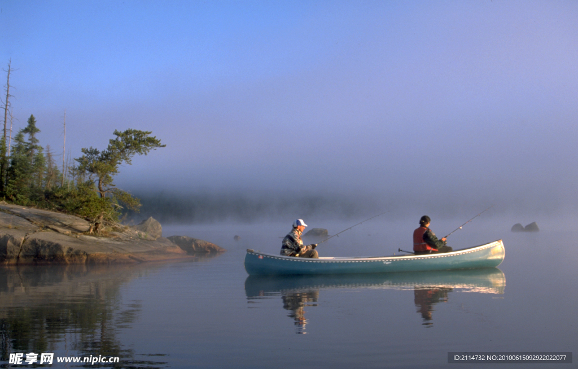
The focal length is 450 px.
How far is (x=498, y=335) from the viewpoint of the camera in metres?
7.54

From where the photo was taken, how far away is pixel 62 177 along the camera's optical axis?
34.5 meters

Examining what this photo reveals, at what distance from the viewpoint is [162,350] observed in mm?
6941

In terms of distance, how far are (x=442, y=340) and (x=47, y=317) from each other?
761cm

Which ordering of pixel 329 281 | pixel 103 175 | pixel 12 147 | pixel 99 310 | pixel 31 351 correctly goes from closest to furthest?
pixel 31 351 < pixel 99 310 < pixel 329 281 < pixel 103 175 < pixel 12 147

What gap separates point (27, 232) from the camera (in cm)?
2019

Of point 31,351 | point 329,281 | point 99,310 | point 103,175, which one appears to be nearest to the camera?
point 31,351

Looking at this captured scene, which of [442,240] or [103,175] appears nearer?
[442,240]

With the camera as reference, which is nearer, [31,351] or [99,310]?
[31,351]

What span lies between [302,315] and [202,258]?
50.9ft

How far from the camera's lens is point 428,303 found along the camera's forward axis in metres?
10.3

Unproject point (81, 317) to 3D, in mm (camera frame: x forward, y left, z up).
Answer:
(9125, 4201, -2703)

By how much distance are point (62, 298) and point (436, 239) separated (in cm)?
1181

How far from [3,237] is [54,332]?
46.6 feet

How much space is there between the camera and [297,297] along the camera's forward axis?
11.8m

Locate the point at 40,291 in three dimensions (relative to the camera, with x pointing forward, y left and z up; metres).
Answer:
(12.69, 7.00, -3.01)

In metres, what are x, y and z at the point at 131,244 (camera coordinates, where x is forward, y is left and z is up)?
(22.81, 7.96, -3.01)

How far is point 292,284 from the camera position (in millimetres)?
14195

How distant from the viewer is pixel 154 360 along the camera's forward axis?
6453 mm

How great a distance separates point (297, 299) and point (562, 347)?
595 cm

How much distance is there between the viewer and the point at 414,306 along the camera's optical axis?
10.1 metres

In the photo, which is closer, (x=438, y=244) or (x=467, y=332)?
(x=467, y=332)

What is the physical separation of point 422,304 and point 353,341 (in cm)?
361
